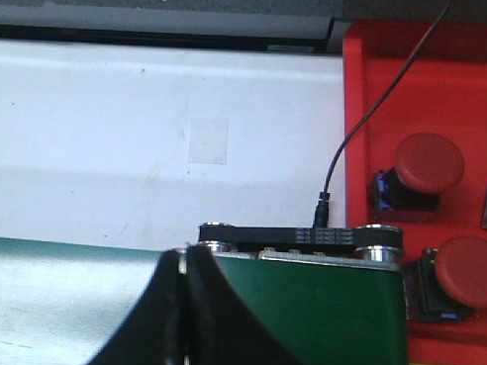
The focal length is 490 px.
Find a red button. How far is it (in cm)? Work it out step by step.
Position in the image: (468, 259)
Opposite edges: (468, 236), (468, 305)
Size in the image = 305 - 236 = 69 px
True size: about 3.5 cm
Depth = focal length * true size / size in the image = 490 * 3.5 / 69 = 24.9 cm
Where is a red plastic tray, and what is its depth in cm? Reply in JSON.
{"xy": [448, 93], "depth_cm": 38.0}
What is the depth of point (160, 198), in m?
0.369
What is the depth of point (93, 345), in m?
0.260
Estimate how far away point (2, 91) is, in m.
0.426
